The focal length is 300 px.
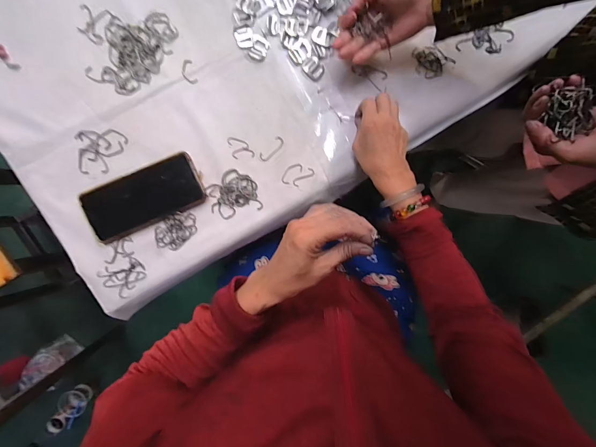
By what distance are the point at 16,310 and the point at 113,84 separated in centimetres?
114.5

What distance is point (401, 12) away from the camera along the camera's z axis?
1.273ft

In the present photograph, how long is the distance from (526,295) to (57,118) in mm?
1633

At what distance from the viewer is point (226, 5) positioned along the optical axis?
1.446ft

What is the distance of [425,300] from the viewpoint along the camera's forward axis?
39.6 cm

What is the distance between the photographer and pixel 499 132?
660 millimetres

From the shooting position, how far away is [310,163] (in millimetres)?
464

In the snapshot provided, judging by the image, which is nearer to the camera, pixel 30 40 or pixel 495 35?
pixel 30 40

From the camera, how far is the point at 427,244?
384 millimetres

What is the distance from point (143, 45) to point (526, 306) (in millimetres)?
1602

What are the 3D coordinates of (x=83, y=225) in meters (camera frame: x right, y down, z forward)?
(-0.309, 0.003, 0.435)

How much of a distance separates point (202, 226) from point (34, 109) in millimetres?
281

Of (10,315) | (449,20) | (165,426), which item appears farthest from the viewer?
(10,315)

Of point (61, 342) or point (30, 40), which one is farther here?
point (61, 342)

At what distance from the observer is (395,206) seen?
1.332ft

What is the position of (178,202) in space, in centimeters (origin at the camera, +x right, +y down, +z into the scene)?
(-17.7, -3.1, 44.6)

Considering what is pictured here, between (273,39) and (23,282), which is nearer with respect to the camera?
(273,39)

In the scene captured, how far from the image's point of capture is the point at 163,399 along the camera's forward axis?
0.854ft

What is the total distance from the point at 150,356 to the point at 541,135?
1.661 feet

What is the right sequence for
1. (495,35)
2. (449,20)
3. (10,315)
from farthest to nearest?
1. (10,315)
2. (495,35)
3. (449,20)

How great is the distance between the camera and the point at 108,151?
1.442 feet

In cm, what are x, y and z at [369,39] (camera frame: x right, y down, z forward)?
(9.8, -25.2, 41.3)

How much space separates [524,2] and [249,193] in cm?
41.4
